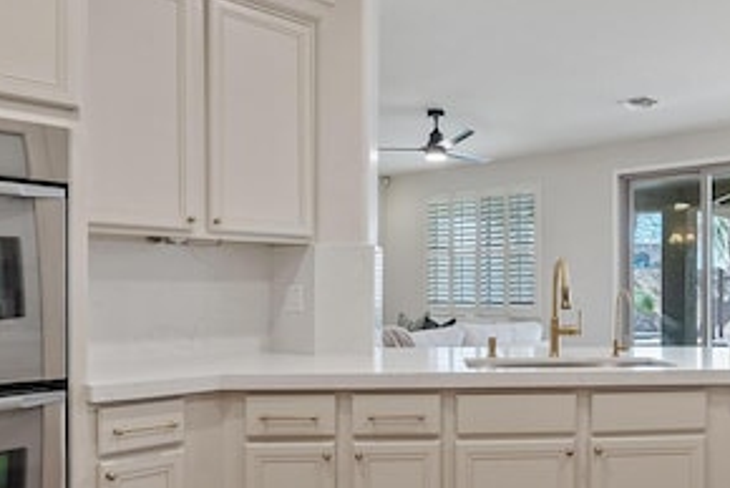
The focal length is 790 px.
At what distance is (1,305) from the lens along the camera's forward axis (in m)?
2.23

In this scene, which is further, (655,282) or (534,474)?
(655,282)

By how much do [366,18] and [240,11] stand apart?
0.53 meters

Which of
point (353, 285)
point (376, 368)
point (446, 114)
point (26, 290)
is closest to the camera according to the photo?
point (26, 290)

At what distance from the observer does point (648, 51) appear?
4.80 m

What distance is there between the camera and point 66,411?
231 cm

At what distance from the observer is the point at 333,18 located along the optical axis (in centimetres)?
341

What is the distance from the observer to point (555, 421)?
2558 millimetres

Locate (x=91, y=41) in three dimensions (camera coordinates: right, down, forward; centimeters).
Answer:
(-86, -64, 282)

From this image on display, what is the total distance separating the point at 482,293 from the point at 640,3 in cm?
495

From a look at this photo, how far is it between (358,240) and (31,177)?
1.36 metres

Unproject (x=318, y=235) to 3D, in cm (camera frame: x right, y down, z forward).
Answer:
(-17, -3, 334)

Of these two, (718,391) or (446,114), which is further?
(446,114)

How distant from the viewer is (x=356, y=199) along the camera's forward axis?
3353mm

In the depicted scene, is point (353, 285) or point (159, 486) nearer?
point (159, 486)

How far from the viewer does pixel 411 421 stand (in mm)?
2578

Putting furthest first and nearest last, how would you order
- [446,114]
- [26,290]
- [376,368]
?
[446,114], [376,368], [26,290]

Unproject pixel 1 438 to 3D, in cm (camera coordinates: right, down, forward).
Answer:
(-92, 51, 220)

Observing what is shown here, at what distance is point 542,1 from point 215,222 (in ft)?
7.11

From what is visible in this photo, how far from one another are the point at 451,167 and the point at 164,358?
6.30m

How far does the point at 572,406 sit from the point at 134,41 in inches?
75.7

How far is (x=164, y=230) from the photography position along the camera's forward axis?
294cm

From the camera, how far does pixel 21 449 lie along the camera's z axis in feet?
7.31
